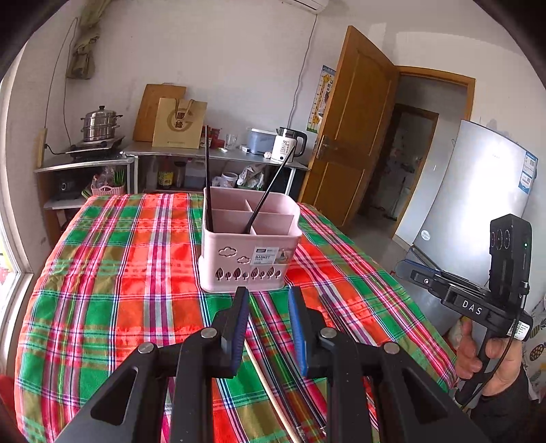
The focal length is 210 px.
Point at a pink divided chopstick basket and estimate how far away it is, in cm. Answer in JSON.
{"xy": [251, 254], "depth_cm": 30.3}
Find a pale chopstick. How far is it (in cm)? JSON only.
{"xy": [264, 382], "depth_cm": 20.9}
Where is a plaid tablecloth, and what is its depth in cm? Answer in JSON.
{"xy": [113, 283], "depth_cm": 25.8}
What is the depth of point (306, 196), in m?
1.549
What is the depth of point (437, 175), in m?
2.002
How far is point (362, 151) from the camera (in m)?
1.571
